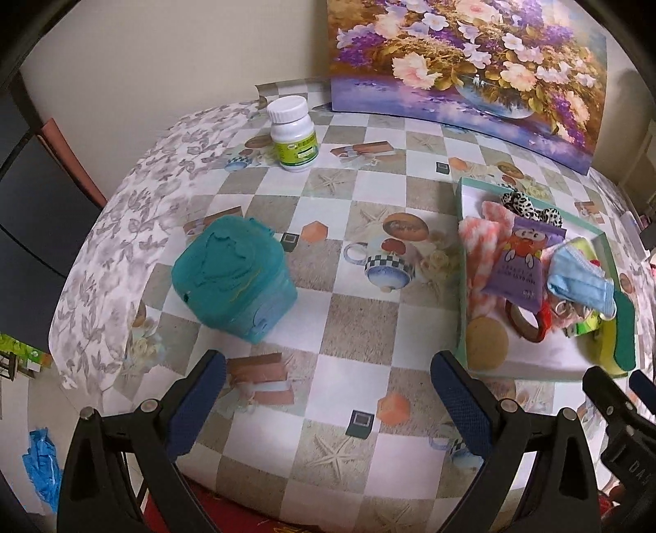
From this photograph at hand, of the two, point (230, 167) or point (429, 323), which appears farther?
point (230, 167)

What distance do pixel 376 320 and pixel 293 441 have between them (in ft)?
0.447

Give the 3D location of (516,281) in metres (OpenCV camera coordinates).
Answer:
(0.161, 0.000, 0.169)

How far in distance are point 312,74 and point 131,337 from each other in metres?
0.608

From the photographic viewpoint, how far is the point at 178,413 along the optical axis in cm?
6.2

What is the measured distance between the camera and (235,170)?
0.352 m

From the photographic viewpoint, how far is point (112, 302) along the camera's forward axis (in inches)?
10.82

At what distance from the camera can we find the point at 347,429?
0.189 meters

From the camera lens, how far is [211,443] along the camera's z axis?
0.189 meters

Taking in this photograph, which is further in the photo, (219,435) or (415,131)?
(415,131)

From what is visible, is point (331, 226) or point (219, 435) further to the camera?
point (331, 226)

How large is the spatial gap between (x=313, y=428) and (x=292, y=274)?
6.06 inches

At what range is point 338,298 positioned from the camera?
244mm

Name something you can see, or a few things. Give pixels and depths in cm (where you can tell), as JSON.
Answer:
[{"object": "flower painting", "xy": [468, 70]}, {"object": "white pill bottle", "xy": [293, 133], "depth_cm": 26.8}, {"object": "teal sponge block", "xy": [234, 283], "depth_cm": 16.5}, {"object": "tray", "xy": [461, 263], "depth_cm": 22.6}]

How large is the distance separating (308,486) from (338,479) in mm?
28

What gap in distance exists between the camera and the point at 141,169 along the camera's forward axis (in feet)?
1.400

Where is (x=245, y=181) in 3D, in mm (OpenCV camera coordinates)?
(-120, -149, 337)

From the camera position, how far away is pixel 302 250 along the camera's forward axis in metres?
0.272
